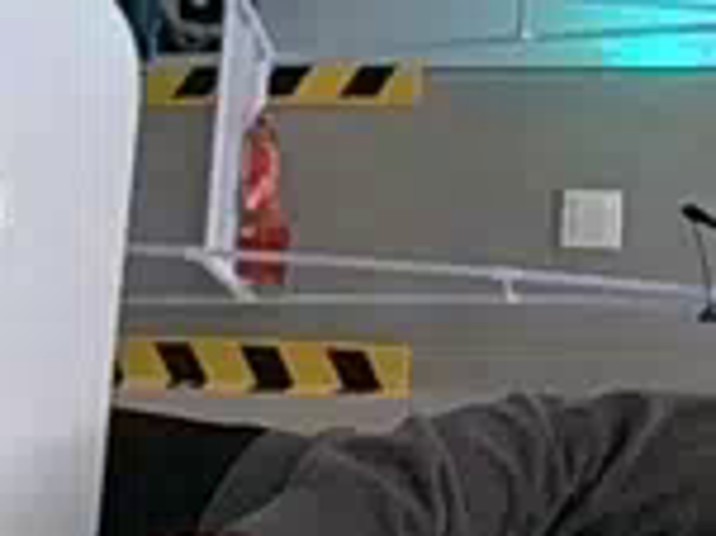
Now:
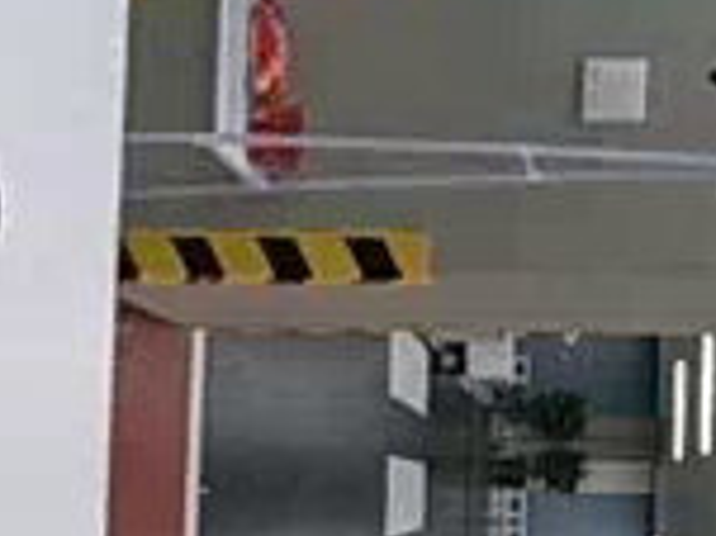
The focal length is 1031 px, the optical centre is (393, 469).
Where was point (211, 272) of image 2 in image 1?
[193, 378]
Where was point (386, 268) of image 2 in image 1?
[366, 379]
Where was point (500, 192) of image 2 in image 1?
[479, 311]
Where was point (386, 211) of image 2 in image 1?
[368, 325]
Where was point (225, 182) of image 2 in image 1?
[212, 294]
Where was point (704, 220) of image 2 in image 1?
[676, 345]
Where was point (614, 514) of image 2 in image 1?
out of view
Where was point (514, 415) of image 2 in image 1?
hidden
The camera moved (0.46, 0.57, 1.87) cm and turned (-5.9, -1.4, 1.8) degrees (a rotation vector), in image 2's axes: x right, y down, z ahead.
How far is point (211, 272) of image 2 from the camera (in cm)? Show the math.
Same point in image 1: (193, 378)
Lens distortion: small
Without the rotation = (193, 378) rotated by (5.9, 1.4, -1.8) degrees = (212, 276)
Parallax in y = 276 - 272 = 4 px, too small to triangulate
Depth ~ 220.0 cm
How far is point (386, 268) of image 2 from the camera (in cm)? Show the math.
Same point in image 1: (366, 379)
Lens distortion: small
Without the rotation = (366, 379) rotated by (5.9, 1.4, -1.8) degrees = (386, 271)
Parallax in y = 271 - 268 = 3 px, too small to triangulate
Depth ~ 213.6 cm
